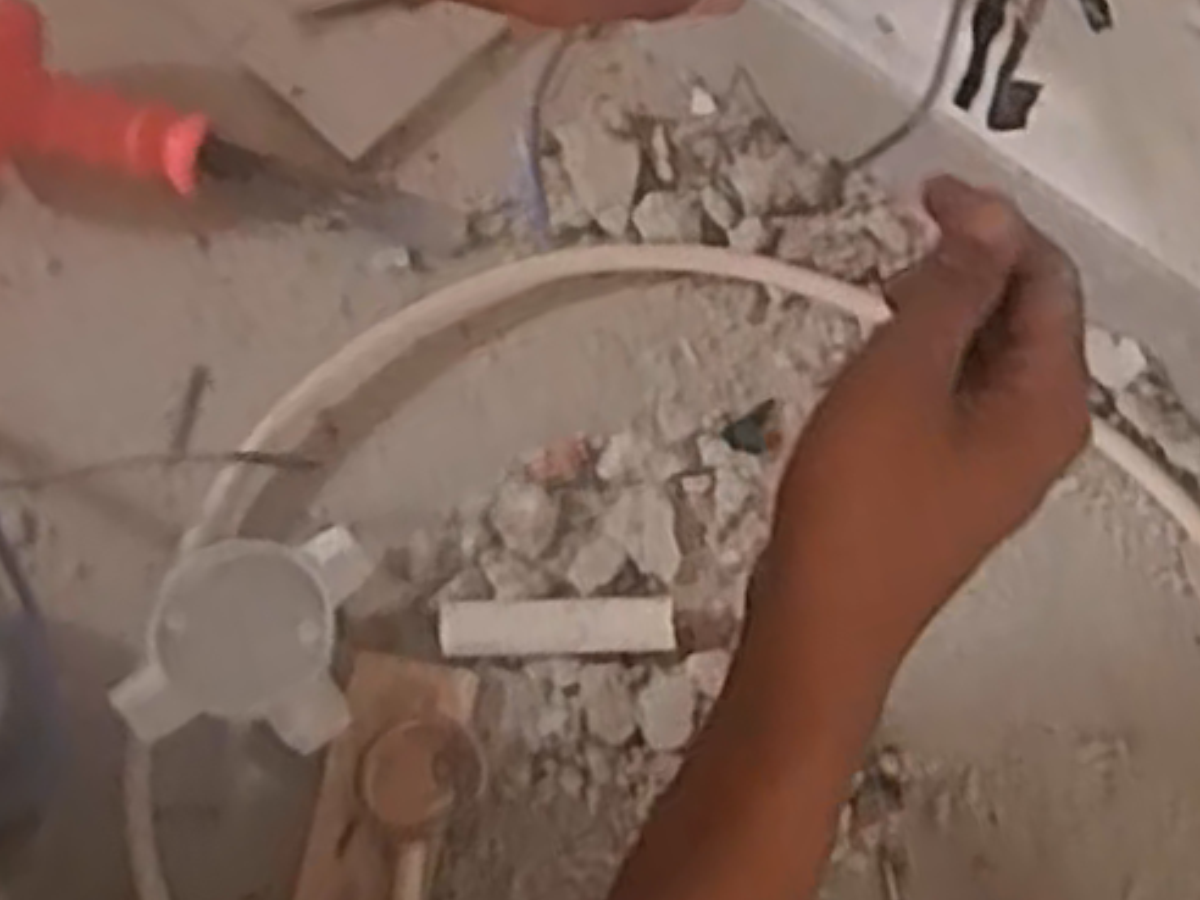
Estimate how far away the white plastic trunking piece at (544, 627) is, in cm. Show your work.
Opposite edges: (435, 635), (679, 627)
Actual span: about 9.3 cm
Apparent span = sqrt((679 - 435)^2 + (635 - 627)^2) = 244 px
Focal length: about 1630 px
Depth = focal length * actual span / apparent span = 1630 * 9.3 / 244 = 62.1 cm
